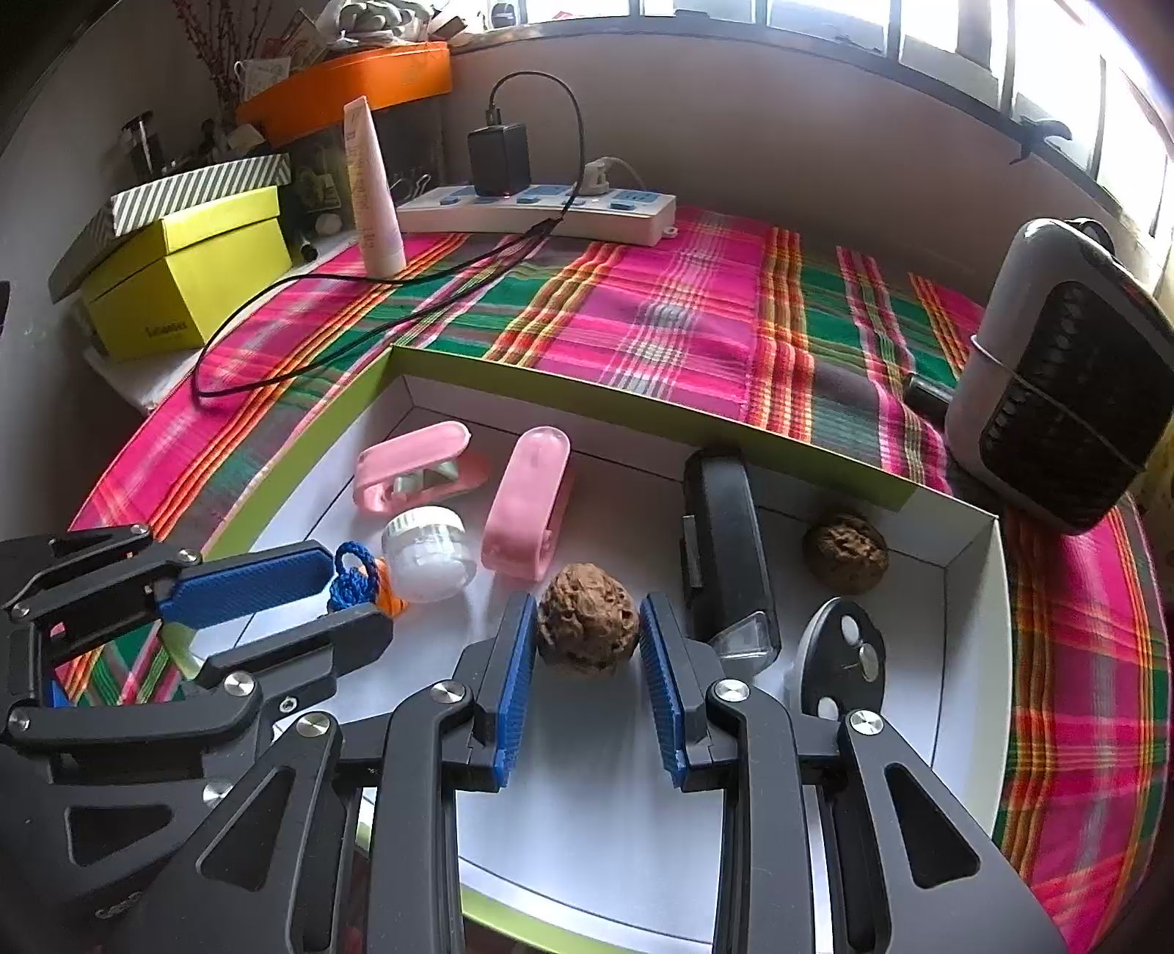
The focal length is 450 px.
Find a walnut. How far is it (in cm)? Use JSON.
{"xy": [588, 624], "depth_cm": 10.6}
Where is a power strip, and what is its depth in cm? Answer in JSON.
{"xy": [629, 216], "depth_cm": 28.7}
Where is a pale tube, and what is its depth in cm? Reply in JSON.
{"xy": [381, 243], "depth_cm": 27.2}
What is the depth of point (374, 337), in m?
0.238
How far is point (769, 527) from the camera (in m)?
0.147
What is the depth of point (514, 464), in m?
0.138
